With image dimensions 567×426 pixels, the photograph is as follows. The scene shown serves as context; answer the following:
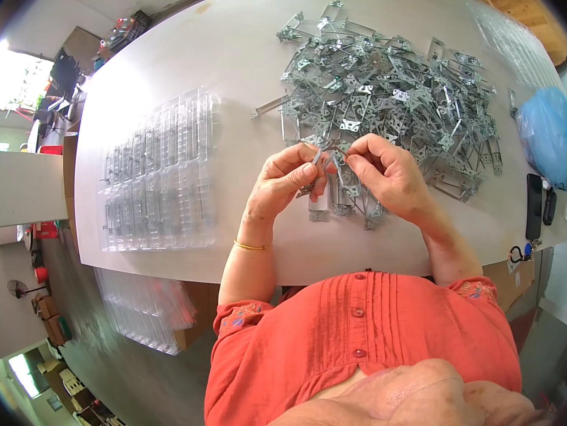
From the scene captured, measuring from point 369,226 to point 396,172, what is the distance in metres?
0.142

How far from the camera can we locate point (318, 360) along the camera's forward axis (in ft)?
0.653

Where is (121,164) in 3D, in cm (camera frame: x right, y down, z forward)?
(-43.9, -13.3, 45.8)

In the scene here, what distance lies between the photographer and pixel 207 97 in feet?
1.313

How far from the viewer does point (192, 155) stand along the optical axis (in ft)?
1.358

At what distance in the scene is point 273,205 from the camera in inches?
12.09

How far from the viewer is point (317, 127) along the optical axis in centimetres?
35.1

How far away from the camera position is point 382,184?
0.775 ft

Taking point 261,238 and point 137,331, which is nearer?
point 261,238

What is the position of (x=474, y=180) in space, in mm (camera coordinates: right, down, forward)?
(362, -65, 290)

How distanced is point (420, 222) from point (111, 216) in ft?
2.336

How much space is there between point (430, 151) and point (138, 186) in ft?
2.076

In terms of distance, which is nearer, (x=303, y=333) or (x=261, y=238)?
(x=303, y=333)

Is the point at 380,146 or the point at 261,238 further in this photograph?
the point at 261,238

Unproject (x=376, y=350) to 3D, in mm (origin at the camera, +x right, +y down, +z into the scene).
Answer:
(103, 151, 189)

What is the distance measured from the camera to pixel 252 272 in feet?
1.201

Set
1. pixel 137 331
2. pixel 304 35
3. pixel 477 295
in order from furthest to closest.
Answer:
pixel 137 331 > pixel 304 35 > pixel 477 295

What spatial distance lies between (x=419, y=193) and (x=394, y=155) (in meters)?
0.055

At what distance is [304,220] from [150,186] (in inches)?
14.12

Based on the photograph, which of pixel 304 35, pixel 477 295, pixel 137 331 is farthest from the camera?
pixel 137 331

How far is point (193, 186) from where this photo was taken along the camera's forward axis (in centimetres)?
41.7

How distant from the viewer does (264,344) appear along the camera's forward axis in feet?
0.817

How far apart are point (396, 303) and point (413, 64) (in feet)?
1.482
